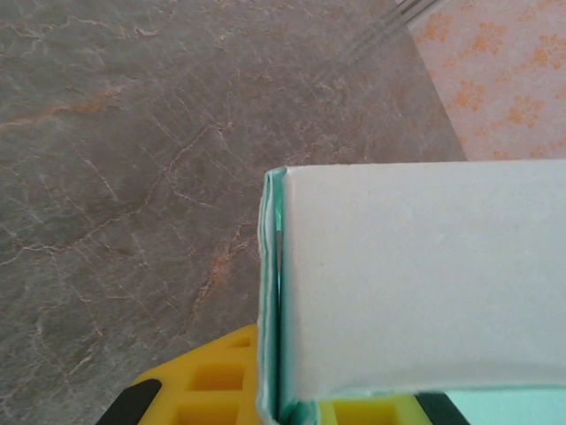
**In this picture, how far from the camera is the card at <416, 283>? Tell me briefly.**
The camera is separated from the card at <416, 283> by 5.7 cm.

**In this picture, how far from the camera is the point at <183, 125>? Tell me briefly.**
The camera is separated from the point at <183, 125> by 19.5 cm.

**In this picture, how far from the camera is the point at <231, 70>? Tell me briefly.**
The camera is separated from the point at <231, 70> by 24.1 cm.

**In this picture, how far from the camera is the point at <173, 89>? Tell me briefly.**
The camera is separated from the point at <173, 89> by 19.9 cm.

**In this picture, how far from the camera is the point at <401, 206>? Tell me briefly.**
The camera is separated from the point at <401, 206> by 6.3 cm.

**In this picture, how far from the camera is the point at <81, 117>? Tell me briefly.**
The camera is separated from the point at <81, 117> by 15.7 cm.

